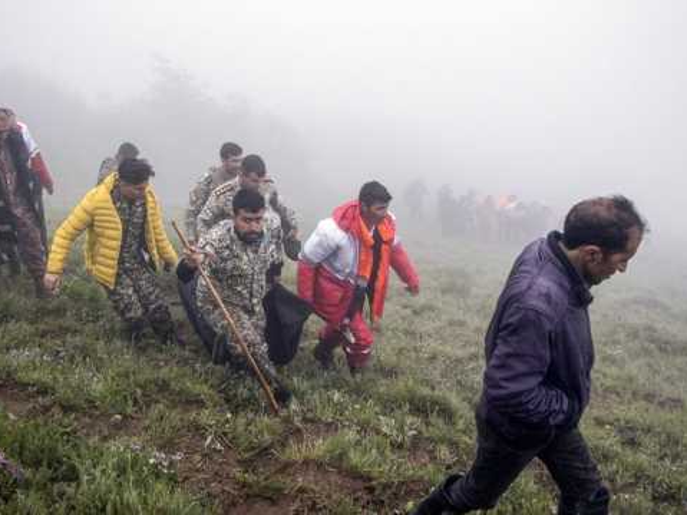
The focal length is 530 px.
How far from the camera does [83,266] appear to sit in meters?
9.47

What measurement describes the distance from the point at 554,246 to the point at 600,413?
5779 mm

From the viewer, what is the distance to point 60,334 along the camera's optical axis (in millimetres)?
6699

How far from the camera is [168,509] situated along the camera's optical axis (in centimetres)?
360

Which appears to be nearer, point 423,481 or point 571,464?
point 571,464

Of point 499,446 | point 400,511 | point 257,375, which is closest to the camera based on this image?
point 499,446

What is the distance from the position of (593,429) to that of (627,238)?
4946 mm

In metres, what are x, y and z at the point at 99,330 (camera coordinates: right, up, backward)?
(-3.27, -0.98, -6.94)

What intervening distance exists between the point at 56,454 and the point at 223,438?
1492mm

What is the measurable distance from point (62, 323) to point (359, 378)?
13.3 ft

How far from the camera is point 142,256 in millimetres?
7078

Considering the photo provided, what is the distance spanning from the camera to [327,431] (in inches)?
222

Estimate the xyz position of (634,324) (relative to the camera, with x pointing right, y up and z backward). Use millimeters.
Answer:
(8102, -1883, -15237)

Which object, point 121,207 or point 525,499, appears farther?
point 121,207

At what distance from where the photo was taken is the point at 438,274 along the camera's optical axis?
19.7 meters

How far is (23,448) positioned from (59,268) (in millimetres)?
2674

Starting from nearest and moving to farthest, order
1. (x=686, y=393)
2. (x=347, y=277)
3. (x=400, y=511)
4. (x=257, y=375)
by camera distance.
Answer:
1. (x=400, y=511)
2. (x=257, y=375)
3. (x=347, y=277)
4. (x=686, y=393)

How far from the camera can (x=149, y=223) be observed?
695 centimetres

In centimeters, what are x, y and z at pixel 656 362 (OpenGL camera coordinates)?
(684, -230, -1201)

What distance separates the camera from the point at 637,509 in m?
5.40

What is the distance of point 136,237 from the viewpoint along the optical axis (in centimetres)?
695

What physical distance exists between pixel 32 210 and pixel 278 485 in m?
6.48
